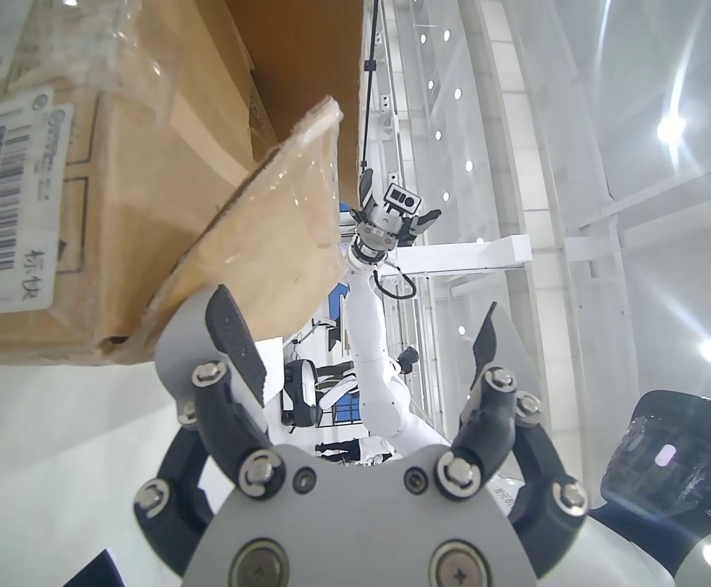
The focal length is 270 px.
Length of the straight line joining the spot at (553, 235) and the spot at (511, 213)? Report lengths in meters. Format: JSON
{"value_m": 0.92}

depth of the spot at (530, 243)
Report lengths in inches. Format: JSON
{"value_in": 193}

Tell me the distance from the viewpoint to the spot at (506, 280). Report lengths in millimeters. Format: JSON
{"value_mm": 5739}

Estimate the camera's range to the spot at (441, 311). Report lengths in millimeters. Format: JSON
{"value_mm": 6760}

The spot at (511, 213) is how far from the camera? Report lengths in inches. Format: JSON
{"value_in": 212}

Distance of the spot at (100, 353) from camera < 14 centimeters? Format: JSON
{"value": true}

